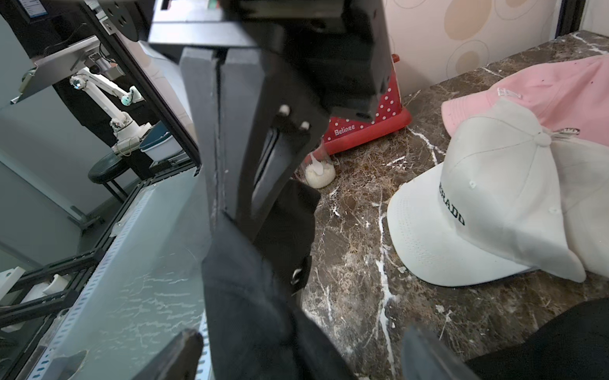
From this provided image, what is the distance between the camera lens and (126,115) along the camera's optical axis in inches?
48.58

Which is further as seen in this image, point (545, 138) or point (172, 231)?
point (172, 231)

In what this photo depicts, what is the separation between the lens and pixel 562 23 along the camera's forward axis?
2.042 feet

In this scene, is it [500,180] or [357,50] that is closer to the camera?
[357,50]

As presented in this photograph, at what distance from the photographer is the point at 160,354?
7.5 cm

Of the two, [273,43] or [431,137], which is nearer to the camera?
[273,43]

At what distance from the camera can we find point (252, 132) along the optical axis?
101 mm

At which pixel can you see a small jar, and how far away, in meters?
[319,172], 0.537 meters

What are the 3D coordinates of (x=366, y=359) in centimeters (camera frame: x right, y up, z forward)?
(7.2, -18.3, 30.4)

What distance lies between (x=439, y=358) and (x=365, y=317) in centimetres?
28.4

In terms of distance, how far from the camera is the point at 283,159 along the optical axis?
0.448ft

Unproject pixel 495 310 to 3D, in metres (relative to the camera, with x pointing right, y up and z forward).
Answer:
(0.211, -0.124, 0.290)

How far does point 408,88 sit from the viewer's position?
730mm

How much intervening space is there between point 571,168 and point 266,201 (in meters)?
0.339

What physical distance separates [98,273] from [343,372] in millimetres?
750

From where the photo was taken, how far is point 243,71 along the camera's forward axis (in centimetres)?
9.5

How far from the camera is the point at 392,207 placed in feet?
1.367

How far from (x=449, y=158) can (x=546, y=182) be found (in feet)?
0.299
